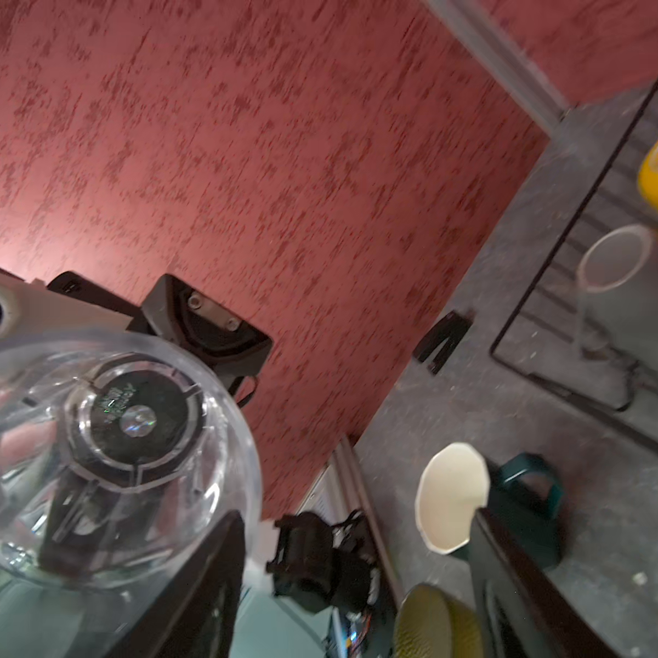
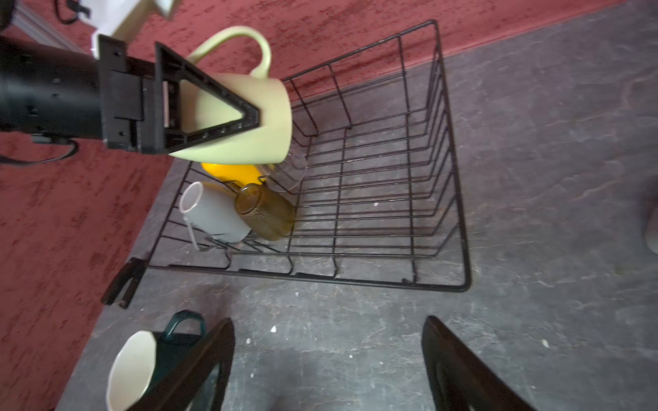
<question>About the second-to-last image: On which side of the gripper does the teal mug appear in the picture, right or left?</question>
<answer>right</answer>
